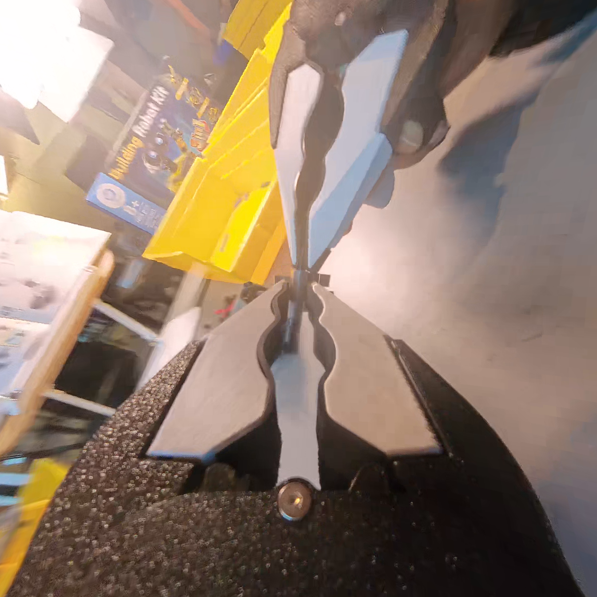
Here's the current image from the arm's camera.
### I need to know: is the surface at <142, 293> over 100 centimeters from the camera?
yes

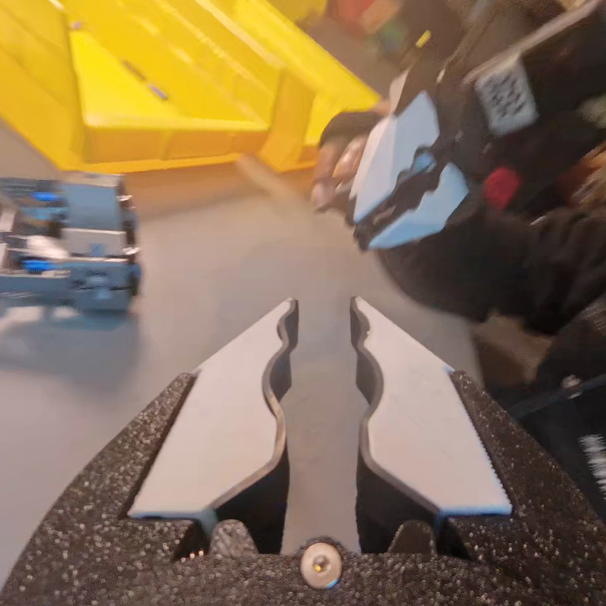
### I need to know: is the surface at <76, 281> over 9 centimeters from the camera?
yes

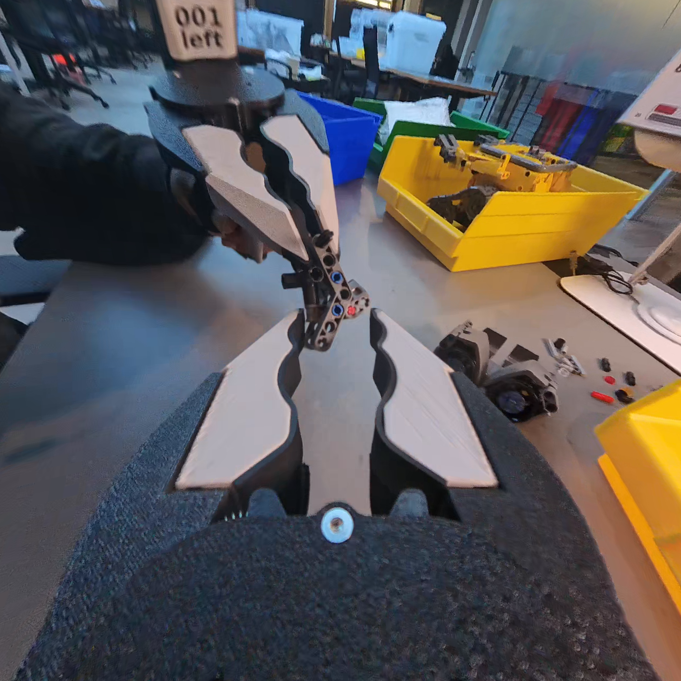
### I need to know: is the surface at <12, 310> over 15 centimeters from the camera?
yes

